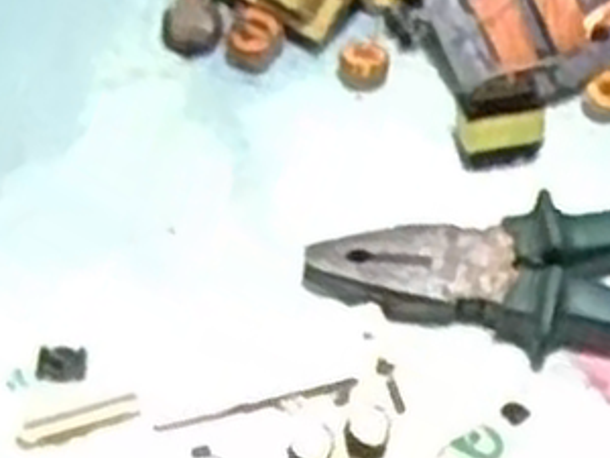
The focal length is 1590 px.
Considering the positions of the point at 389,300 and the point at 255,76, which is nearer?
the point at 389,300

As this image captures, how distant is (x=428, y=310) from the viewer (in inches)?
19.46

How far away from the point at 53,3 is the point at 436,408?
0.666ft

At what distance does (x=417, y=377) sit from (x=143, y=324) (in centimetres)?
8.8

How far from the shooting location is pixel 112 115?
1.806 ft

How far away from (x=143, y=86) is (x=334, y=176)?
0.072 metres

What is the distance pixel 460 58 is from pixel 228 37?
79 millimetres

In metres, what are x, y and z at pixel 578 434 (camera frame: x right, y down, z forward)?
(0.085, 0.064, 0.488)

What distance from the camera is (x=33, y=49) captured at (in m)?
0.563

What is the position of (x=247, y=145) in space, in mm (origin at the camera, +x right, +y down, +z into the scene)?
(-19, -28, 548)

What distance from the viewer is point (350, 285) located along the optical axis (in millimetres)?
498

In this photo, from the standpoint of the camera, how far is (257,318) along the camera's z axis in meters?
0.508

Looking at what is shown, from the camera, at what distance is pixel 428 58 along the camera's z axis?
1.808 feet

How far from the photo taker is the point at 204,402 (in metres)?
0.488

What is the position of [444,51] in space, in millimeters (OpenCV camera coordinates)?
(47, -60, 544)

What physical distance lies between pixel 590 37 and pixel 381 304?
0.125 metres

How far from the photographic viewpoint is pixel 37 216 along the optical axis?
1.738 feet

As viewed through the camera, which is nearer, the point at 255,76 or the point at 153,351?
the point at 153,351

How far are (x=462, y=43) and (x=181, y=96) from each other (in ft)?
0.319

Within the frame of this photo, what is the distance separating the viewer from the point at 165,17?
561mm
